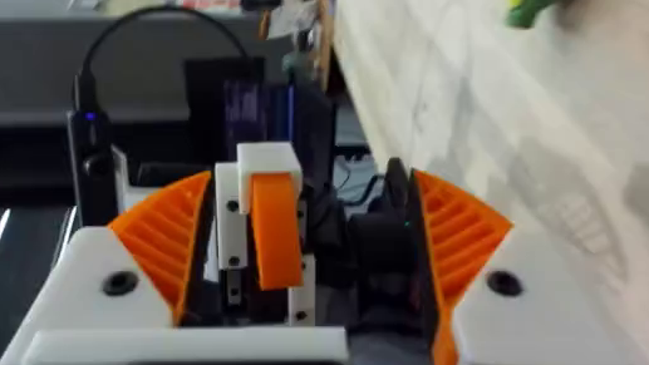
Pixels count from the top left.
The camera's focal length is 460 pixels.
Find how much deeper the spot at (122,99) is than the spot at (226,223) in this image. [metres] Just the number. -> 2.85
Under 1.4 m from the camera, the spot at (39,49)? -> No.
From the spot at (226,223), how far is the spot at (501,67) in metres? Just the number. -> 0.21
